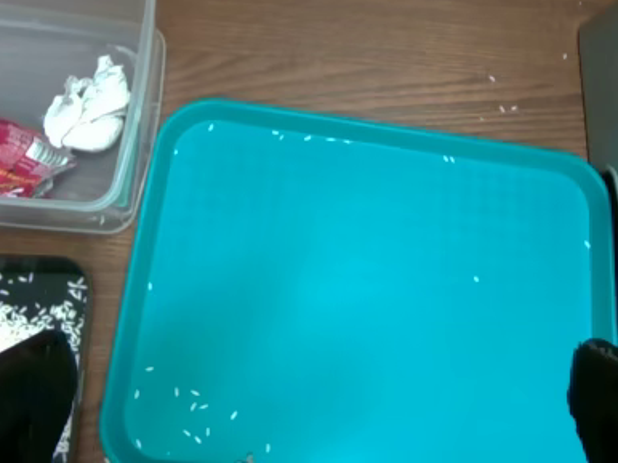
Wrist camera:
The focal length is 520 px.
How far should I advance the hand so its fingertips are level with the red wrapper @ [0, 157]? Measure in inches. 11.9 in.
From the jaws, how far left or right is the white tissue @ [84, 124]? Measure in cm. 18.8 cm to the left.
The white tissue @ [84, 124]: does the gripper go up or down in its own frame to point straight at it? Down.
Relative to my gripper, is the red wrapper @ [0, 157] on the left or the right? Left.
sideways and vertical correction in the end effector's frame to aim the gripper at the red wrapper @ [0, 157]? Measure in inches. 10.1 in to the left; 3.8 in down.
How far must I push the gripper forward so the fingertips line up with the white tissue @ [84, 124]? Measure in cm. 31.1 cm.
